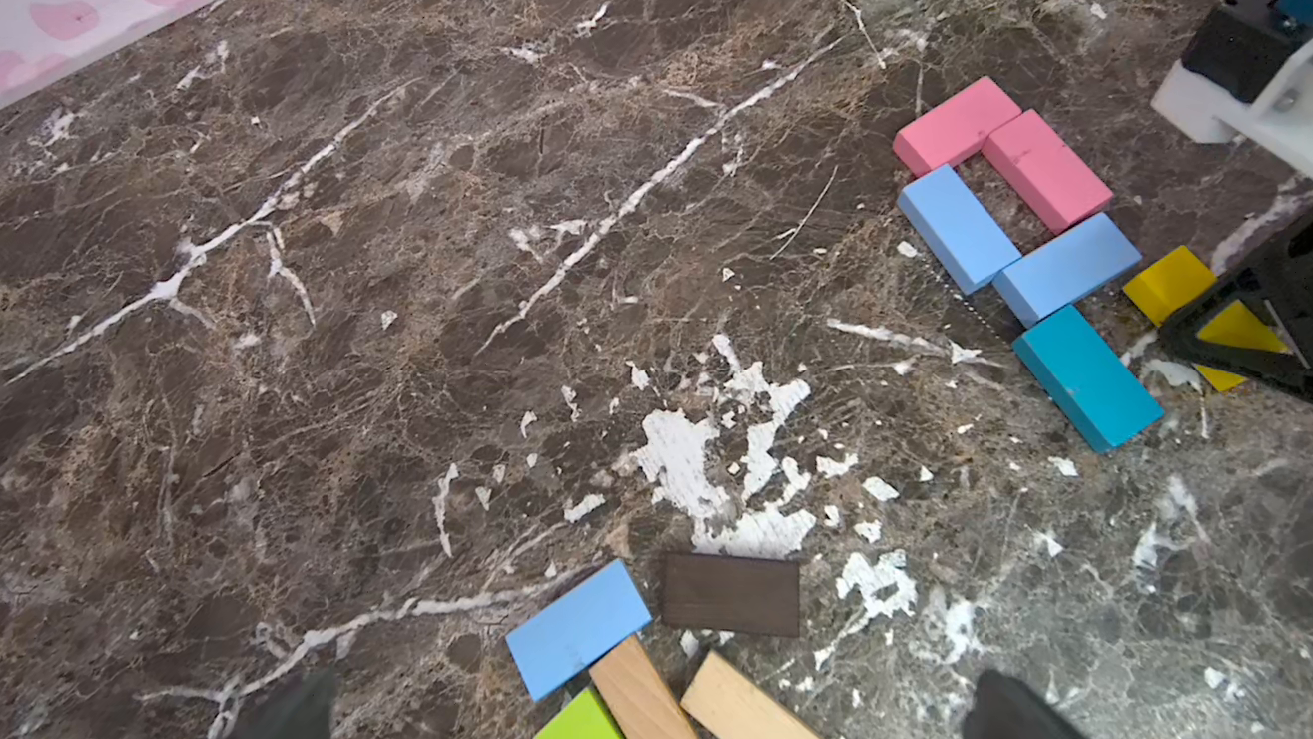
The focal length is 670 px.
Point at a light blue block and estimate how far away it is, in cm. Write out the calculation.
Position in the image: (939, 202)
Edges: (920, 178), (994, 276)
Size in pixels = √((994 - 920)² + (276 - 178)²) = 123 px
True size ≈ 6.0 cm
Depth = focal length · true size / size in pixels = 670 · 6.0 / 123 = 32.7 cm
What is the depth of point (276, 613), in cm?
32.7
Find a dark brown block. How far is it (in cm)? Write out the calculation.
Position in the image: (718, 593)
Edges: (663, 588), (799, 600)
Size in pixels = √((799 - 663)² + (600 - 588)²) = 137 px
True size ≈ 5.9 cm
Depth = focal length · true size / size in pixels = 670 · 5.9 / 137 = 28.9 cm
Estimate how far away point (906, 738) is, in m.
0.28
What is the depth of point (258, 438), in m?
0.36
